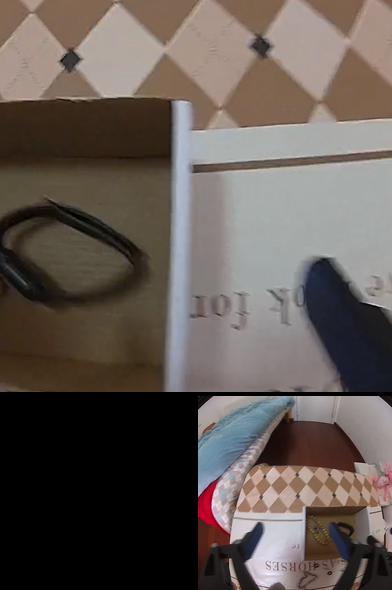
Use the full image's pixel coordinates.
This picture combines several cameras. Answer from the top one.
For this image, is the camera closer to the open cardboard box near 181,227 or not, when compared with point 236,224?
Yes.
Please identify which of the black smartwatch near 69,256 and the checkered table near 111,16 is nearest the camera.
black smartwatch
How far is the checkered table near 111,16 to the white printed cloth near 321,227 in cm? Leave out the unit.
18.6
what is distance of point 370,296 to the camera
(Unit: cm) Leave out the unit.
22.6
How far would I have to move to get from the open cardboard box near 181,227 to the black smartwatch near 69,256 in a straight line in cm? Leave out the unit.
9.3
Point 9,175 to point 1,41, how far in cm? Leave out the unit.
9.8
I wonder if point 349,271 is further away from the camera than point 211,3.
No.
